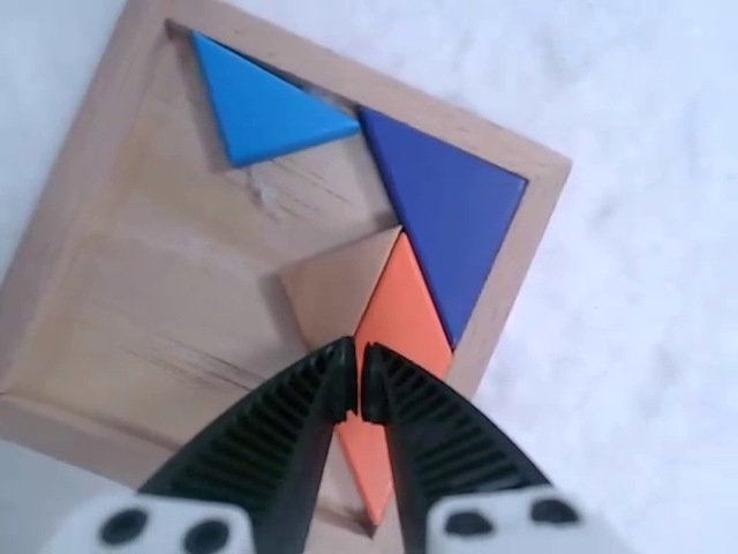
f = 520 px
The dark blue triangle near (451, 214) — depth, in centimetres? 13.7 cm
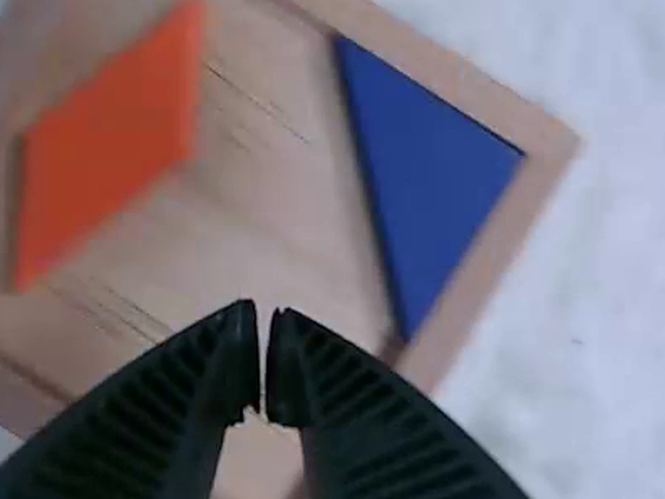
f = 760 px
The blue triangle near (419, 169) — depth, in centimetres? 17.3 cm
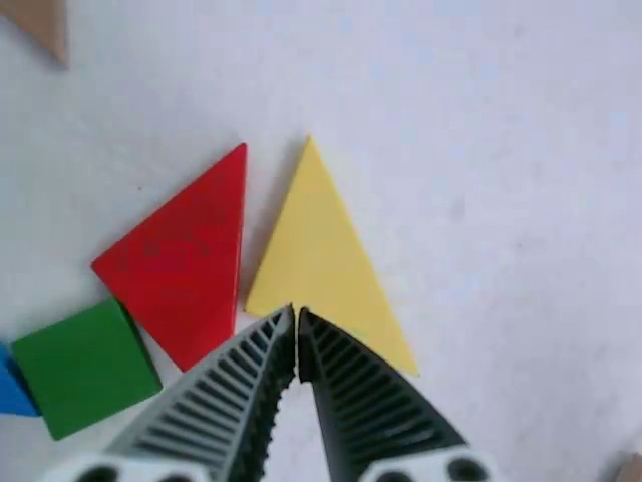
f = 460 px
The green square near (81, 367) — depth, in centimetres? 14.0 cm
